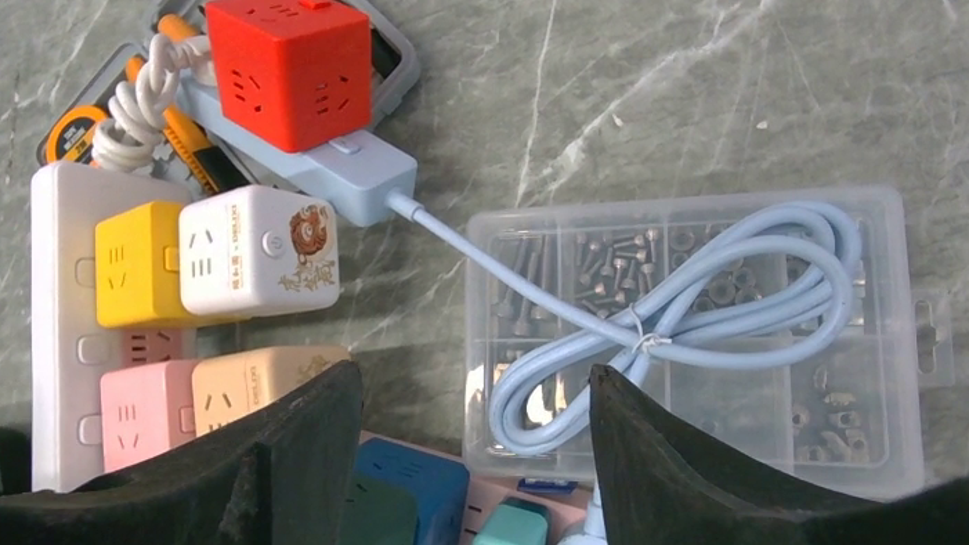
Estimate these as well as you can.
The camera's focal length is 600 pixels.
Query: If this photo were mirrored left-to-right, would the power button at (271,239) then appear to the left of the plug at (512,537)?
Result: No
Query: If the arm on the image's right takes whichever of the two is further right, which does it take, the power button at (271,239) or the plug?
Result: The plug
